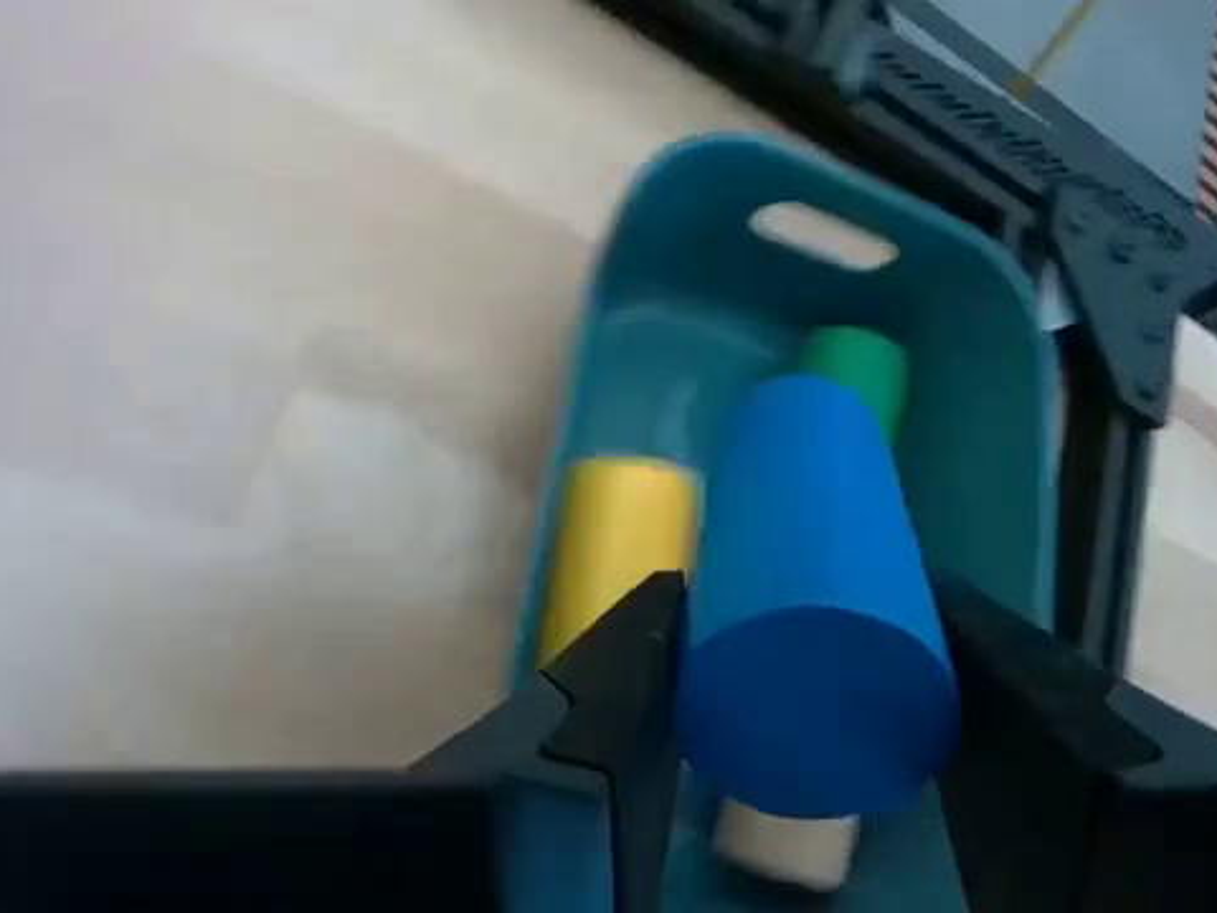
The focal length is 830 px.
Guess how far the teal bin is from the lens. -> The camera is 0.197 metres from the teal bin.
How wide is the blue cylinder near <810, 604> where the fingers would close on it? -> I'd put it at 0.026 metres.
Would you say the blue cylinder near <810, 604> or the yellow cylinder near <612, 549> is farther from the camera? -> That would be the yellow cylinder.
